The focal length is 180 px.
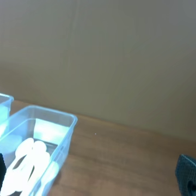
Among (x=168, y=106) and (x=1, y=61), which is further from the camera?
(x=1, y=61)

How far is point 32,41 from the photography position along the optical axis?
0.60 m

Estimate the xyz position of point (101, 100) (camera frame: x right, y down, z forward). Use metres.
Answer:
(0.012, 0.007, 0.631)

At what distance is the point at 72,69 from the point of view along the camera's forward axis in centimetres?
61.0

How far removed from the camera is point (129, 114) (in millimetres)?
633

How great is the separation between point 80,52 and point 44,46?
0.13 meters

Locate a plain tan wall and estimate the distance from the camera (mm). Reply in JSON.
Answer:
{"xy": [136, 54], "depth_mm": 561}

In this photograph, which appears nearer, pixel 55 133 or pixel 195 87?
pixel 55 133

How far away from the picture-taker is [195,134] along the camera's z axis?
61.9 cm

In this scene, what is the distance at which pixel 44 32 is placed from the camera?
58.1 cm

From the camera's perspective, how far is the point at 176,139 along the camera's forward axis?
2.013 feet

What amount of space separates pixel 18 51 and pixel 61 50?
16.1 cm

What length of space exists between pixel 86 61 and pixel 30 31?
217 millimetres

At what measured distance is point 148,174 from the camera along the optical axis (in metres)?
0.42

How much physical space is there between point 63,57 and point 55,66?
0.04 metres

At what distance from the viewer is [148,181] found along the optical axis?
0.40 metres

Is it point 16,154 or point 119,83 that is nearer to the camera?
point 16,154

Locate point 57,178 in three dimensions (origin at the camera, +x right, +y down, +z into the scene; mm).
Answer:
(-82, 163, 354)
